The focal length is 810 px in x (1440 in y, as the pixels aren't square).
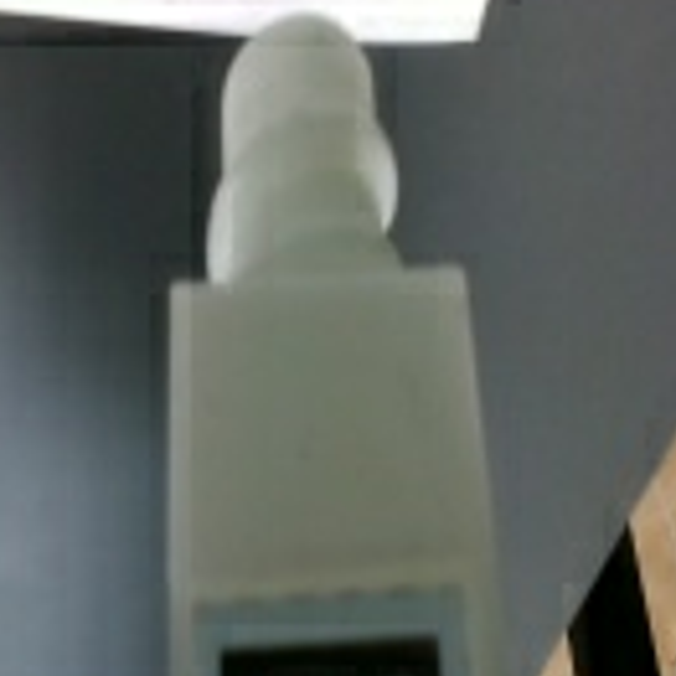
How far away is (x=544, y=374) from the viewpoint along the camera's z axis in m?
0.338

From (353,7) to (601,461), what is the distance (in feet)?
0.731

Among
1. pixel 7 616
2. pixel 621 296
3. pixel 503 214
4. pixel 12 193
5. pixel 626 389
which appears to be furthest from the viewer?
pixel 7 616

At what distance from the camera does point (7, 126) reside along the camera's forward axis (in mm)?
244

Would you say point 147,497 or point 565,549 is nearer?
point 147,497

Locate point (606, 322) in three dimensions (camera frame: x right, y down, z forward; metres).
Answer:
(0.104, -0.003, 0.326)

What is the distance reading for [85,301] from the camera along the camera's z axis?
0.935 ft

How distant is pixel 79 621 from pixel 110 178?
0.595ft

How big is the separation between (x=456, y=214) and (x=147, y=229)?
0.106 meters

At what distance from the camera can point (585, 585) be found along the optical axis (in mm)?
434

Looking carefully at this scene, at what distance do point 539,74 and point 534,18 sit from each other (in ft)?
0.045

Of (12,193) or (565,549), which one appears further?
(565,549)

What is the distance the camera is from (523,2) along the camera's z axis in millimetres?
247

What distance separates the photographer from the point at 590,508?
395 millimetres

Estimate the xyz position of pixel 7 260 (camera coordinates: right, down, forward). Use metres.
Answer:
(-0.112, -0.015, 0.270)

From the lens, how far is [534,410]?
0.350 m

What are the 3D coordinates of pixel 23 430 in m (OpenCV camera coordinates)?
(-0.124, 0.021, 0.315)

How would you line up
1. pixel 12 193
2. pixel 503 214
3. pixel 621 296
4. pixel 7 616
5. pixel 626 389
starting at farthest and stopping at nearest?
pixel 7 616 → pixel 626 389 → pixel 621 296 → pixel 503 214 → pixel 12 193

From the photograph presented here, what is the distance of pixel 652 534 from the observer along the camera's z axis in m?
1.972

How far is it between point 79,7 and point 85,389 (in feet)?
0.440

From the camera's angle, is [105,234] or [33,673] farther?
[33,673]

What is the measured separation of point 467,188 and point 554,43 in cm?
4.0

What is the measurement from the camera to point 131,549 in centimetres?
36.7
